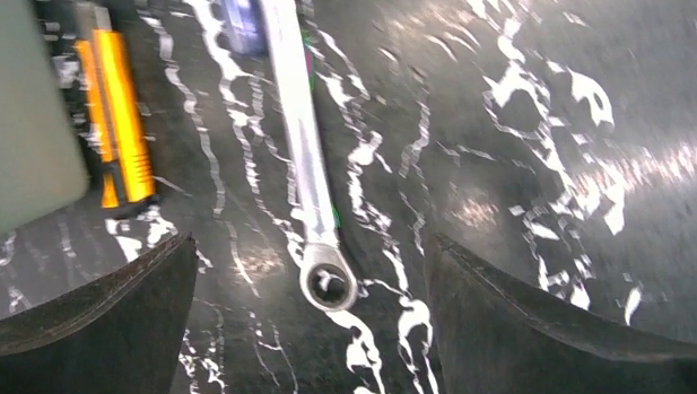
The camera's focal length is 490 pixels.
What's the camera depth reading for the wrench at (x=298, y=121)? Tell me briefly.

About 0.282 m.

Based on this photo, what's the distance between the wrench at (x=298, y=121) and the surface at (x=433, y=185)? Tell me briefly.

Estimated: 0.084 m.

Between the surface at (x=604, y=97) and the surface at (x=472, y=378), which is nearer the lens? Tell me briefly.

The surface at (x=472, y=378) is closer.

